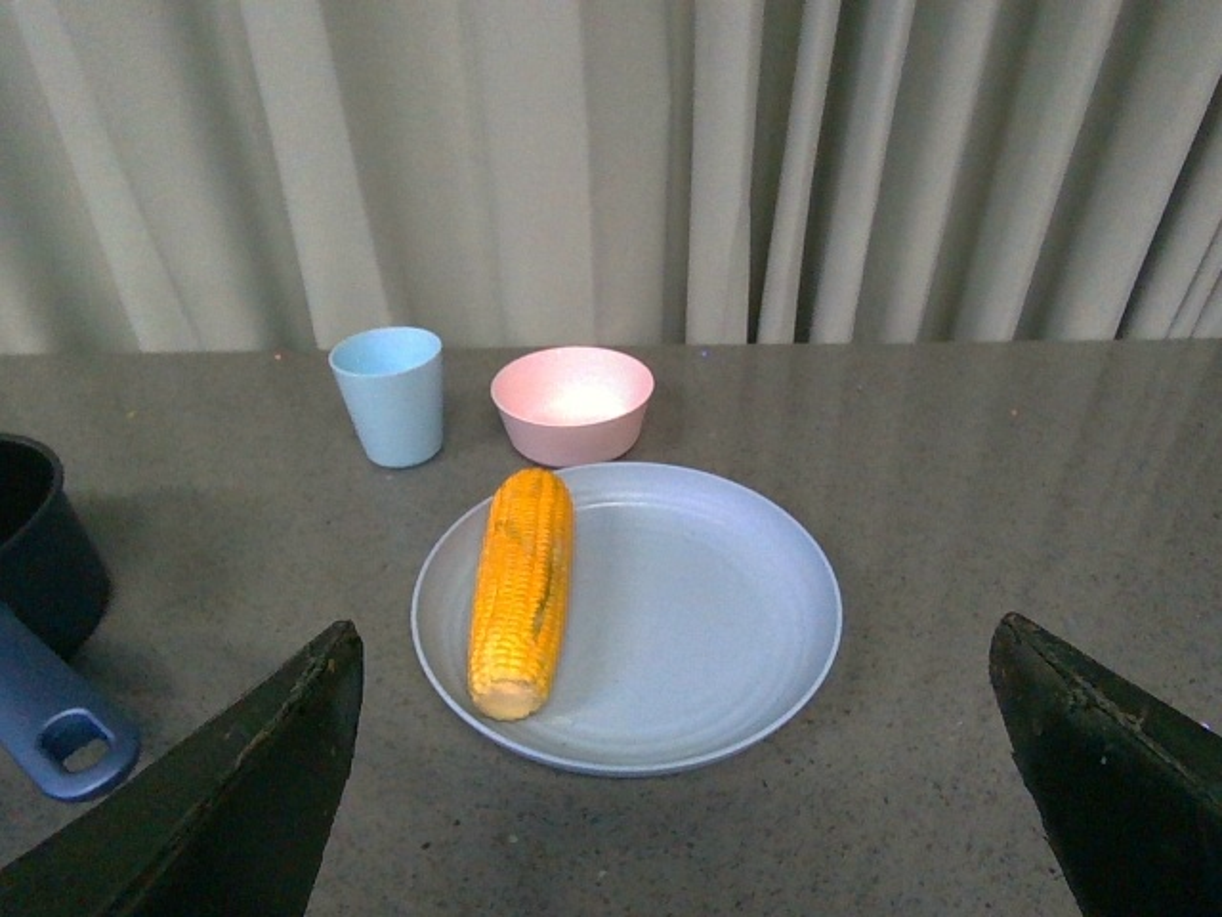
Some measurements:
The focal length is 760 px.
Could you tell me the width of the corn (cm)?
Approximately 4.6 cm
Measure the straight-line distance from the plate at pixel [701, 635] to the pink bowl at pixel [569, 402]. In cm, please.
Approximately 25.7 cm
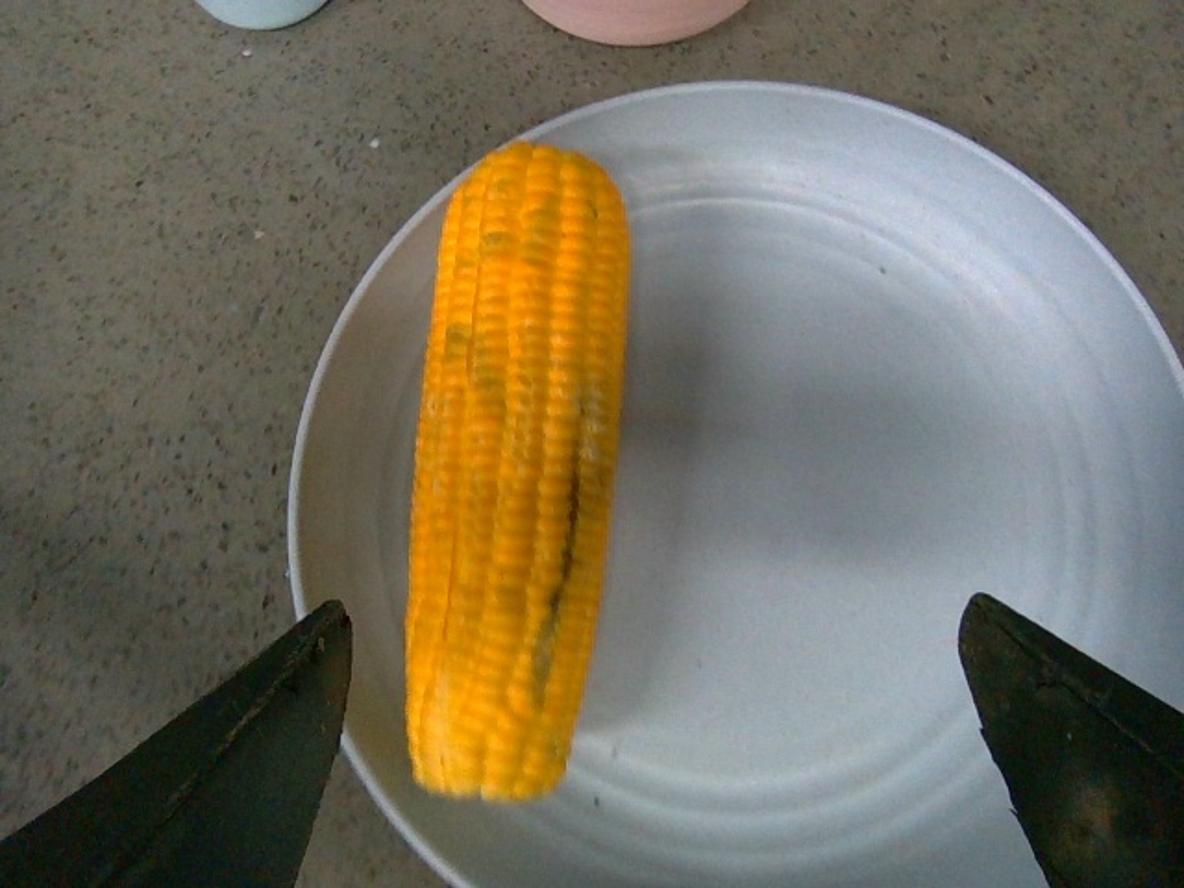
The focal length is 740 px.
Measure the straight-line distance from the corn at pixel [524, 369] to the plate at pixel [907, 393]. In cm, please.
Approximately 10.9 cm
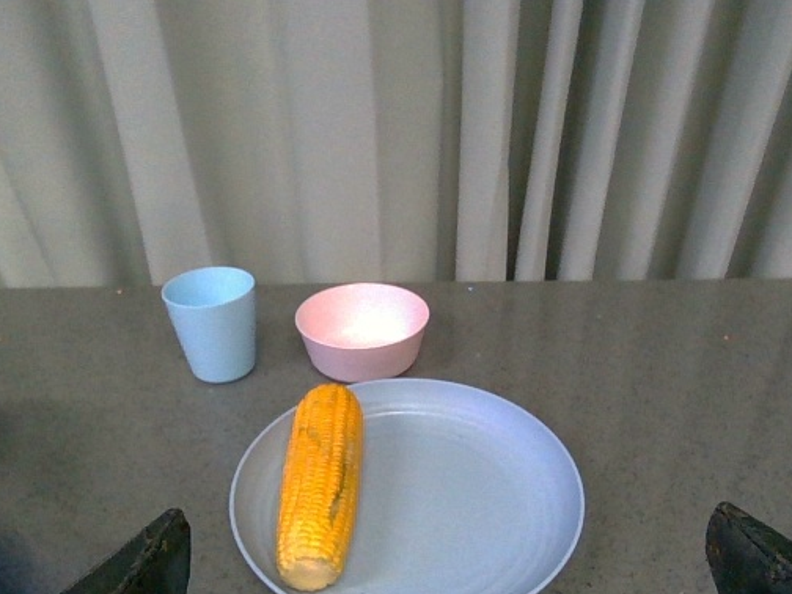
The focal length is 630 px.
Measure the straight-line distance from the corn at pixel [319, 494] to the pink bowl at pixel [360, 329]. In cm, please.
Approximately 26.2 cm
